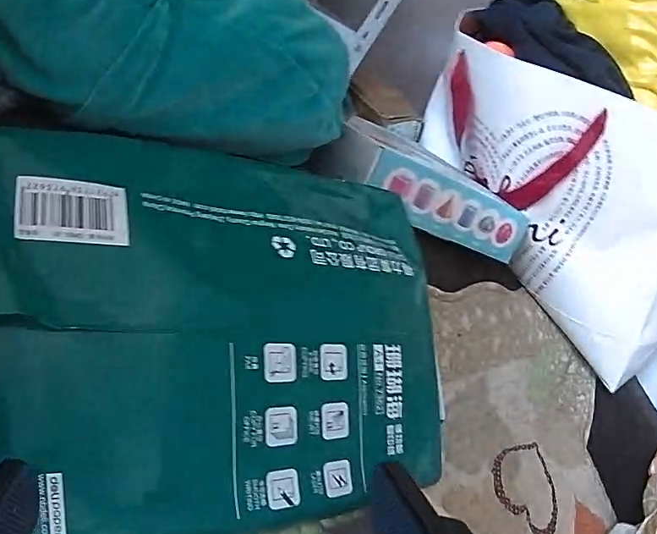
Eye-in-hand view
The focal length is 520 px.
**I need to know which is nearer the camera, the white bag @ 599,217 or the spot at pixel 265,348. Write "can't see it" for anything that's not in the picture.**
The spot at pixel 265,348

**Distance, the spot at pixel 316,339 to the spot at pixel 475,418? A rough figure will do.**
25 cm

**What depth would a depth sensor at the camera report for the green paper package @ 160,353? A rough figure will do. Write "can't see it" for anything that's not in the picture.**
22 cm

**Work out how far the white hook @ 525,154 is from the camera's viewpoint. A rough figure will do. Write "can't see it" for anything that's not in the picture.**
can't see it

